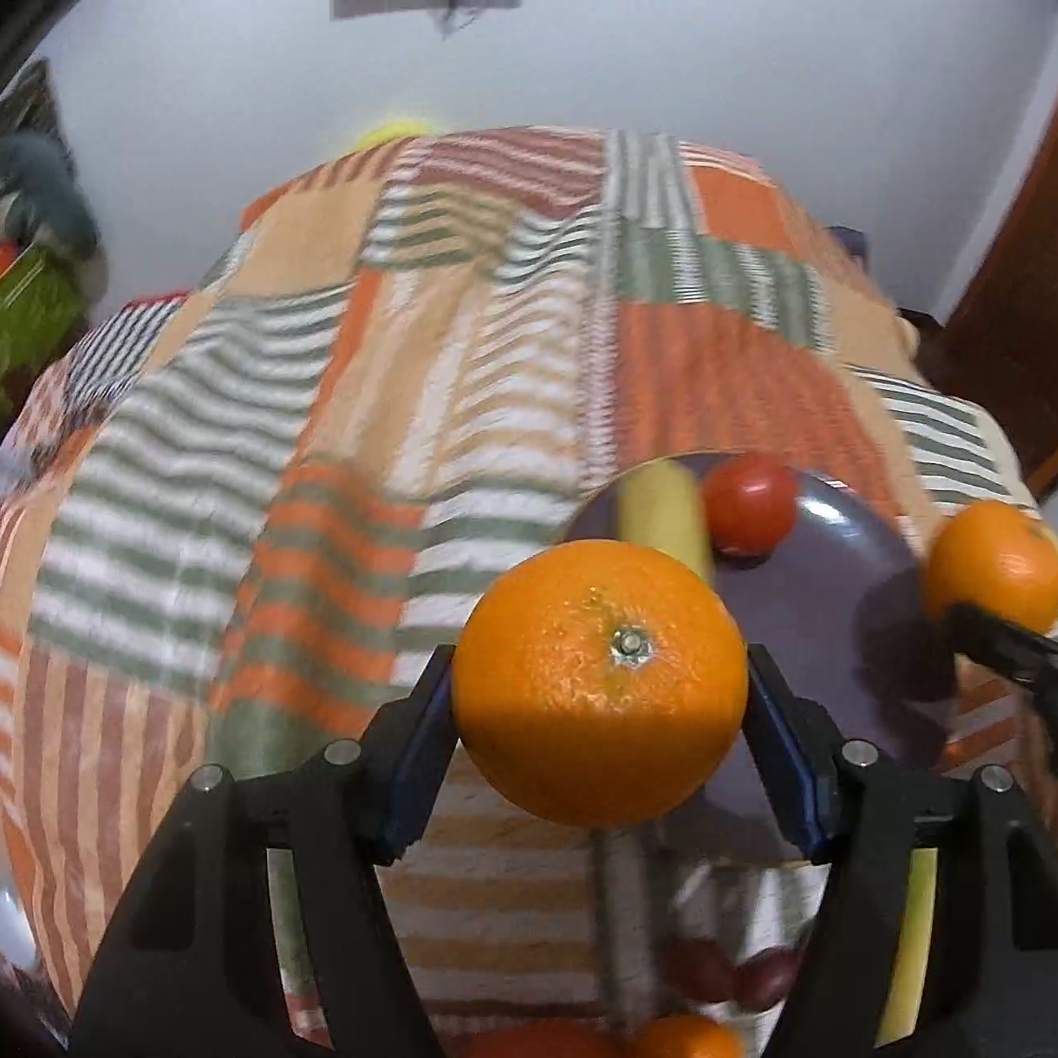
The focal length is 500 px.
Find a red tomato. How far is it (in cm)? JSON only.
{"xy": [749, 494], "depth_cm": 20.5}
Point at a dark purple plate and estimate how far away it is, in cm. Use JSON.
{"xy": [830, 601], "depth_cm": 21.8}
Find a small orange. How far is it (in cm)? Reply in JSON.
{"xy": [600, 666], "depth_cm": 8.5}
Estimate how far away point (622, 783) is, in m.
0.08
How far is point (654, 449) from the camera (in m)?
0.26
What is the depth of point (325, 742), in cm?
14.7
